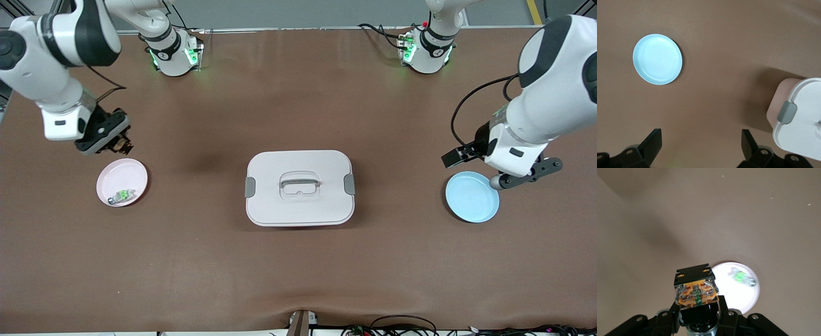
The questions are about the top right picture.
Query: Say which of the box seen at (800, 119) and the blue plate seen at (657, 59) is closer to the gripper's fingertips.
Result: In the comparison of the box seen at (800, 119) and the blue plate seen at (657, 59), the gripper's nearest is the box.
